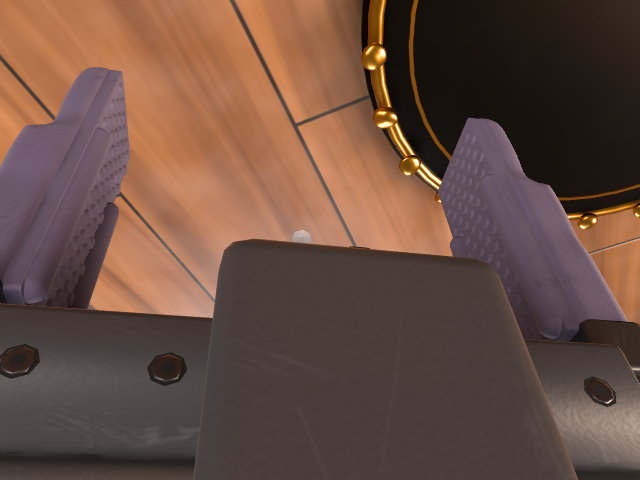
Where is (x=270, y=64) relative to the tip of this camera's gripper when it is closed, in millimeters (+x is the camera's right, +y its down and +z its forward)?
(-20, -64, 130)

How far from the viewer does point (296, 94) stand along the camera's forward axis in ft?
0.981

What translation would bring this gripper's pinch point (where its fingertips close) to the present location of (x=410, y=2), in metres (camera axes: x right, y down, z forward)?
(0.049, -0.080, 0.092)

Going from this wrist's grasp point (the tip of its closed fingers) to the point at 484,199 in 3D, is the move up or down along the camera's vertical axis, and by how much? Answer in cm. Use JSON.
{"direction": "down", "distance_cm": 2.0}

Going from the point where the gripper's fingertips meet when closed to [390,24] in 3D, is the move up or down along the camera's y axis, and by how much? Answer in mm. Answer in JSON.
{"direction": "up", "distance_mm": 73}

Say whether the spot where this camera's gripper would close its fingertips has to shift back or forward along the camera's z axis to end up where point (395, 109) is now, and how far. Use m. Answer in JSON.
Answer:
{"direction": "forward", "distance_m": 0.131}

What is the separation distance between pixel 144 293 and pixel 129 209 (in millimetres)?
84

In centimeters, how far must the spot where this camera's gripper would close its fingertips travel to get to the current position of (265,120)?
16.0

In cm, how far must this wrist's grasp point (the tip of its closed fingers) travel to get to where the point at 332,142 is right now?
17.1

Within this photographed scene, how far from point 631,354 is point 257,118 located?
9.79 inches

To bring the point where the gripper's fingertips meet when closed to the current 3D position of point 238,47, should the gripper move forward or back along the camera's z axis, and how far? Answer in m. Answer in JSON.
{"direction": "forward", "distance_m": 0.122}

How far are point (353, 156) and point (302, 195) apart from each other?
0.143 feet

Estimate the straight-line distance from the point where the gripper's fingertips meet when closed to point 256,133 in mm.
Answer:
165

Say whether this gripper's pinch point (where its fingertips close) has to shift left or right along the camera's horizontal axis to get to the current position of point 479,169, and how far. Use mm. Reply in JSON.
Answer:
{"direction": "right", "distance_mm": 49}

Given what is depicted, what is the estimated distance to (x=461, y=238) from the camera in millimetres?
148

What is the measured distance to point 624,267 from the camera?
435 mm

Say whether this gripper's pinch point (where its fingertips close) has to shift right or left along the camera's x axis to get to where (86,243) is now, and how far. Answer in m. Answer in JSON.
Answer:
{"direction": "left", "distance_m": 0.045}

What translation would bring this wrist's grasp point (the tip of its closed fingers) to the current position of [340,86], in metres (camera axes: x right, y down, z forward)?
(0.018, -0.056, 0.143)

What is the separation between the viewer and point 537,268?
0.110 metres

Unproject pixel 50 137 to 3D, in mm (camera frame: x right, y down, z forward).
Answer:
(-57, -22, 112)
